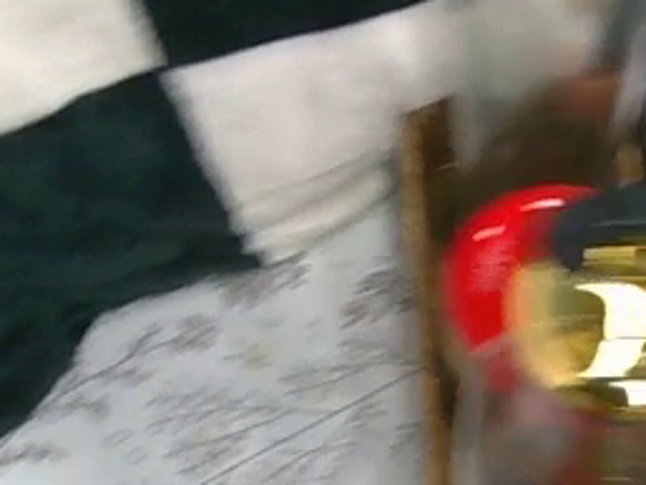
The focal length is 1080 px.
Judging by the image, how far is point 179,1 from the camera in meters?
0.350

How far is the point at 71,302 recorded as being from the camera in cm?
43.6

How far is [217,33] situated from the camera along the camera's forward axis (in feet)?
1.175

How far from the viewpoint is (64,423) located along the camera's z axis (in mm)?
459

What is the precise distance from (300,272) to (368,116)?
10.4 cm

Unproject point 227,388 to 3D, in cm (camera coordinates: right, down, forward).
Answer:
(-3.7, 6.0, 45.6)

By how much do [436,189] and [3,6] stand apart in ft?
0.536

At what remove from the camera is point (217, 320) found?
470 mm

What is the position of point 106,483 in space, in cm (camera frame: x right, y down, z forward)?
(-8.3, 9.6, 44.6)

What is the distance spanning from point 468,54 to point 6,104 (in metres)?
0.138

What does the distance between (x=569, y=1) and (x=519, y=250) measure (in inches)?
2.80

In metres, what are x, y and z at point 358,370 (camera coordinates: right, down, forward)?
(0.015, 0.053, 0.452)

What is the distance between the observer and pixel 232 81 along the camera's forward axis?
368mm

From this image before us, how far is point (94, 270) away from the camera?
0.414m

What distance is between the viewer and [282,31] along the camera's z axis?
360mm

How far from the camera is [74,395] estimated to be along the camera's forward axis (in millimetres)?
464
